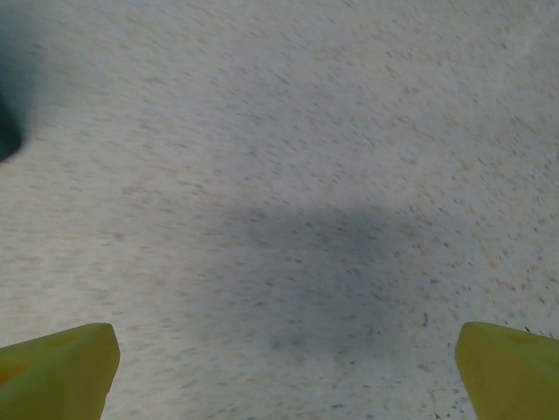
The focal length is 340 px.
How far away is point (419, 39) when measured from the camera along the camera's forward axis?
11.20 inches

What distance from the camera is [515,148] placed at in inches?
9.55

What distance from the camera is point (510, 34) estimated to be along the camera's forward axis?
0.288 meters

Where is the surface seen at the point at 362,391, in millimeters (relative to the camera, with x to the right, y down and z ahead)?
(43, 95, 181)

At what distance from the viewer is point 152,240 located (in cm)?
21.3

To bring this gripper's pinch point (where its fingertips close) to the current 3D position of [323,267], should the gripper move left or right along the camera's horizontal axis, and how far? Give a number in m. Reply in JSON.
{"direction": "right", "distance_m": 0.025}

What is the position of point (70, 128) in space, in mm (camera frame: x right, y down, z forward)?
(-153, -62, 247)

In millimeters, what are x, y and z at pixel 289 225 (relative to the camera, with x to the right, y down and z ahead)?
(6, 7, 218)

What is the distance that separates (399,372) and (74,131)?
266 millimetres

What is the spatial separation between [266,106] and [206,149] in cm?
5.6

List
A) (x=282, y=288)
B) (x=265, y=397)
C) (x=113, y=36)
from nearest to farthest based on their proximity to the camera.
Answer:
(x=265, y=397), (x=282, y=288), (x=113, y=36)

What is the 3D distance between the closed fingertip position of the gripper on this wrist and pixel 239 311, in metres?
0.109

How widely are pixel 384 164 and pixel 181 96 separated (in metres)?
0.159

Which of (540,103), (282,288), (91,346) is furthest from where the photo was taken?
(540,103)

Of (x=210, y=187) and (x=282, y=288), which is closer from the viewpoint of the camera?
(x=282, y=288)

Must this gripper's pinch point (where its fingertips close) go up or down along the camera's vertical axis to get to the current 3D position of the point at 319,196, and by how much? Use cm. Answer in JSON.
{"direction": "up", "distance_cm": 4.6}

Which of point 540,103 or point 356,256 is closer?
point 356,256

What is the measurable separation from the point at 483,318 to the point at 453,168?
0.100 metres

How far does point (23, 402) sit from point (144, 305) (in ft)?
0.457

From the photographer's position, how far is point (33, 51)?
276 mm

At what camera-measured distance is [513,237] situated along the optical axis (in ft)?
0.707

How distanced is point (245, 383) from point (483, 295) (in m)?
0.146

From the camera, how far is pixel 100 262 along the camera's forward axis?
0.207 metres

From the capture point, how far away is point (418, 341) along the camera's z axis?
19.1 cm

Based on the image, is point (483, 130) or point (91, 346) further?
point (483, 130)

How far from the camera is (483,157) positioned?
23.9 centimetres

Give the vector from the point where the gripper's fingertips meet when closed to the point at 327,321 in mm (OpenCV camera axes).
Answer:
(26, 27, 102)
